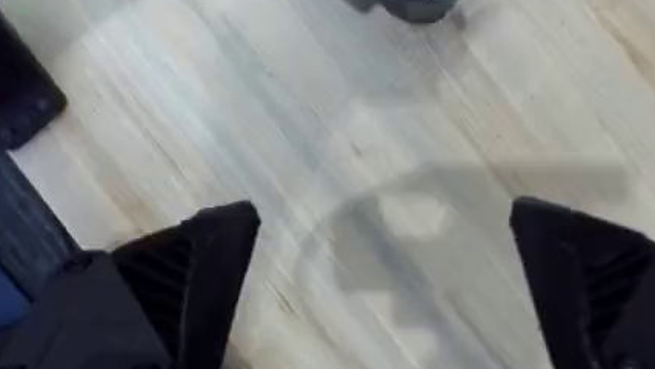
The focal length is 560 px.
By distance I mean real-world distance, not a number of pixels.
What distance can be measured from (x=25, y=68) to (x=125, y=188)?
0.126 m

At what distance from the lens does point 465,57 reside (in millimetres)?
432

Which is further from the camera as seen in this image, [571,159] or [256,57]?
[256,57]

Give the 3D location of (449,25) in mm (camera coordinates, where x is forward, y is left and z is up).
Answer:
(432, -96, 125)

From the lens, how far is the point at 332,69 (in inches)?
17.78

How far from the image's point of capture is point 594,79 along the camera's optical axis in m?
0.416

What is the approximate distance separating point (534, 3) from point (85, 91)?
372 millimetres

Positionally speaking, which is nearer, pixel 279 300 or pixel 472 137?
pixel 472 137

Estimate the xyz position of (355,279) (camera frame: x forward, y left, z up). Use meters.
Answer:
(0.462, -0.024, -0.078)

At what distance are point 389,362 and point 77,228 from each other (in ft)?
0.940

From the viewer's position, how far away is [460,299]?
1.471 ft

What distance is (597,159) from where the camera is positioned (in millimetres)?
420

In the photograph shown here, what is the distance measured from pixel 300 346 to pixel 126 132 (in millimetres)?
230

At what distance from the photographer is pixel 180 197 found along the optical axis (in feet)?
1.582

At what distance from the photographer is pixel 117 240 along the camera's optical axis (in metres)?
0.496

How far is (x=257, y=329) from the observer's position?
480 millimetres

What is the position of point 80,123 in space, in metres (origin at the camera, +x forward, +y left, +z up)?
(0.492, 0.205, 0.051)

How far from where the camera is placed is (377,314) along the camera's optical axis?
461mm

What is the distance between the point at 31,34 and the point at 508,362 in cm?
47.8

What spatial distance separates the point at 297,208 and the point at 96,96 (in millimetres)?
193

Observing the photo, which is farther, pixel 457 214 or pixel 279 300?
pixel 279 300
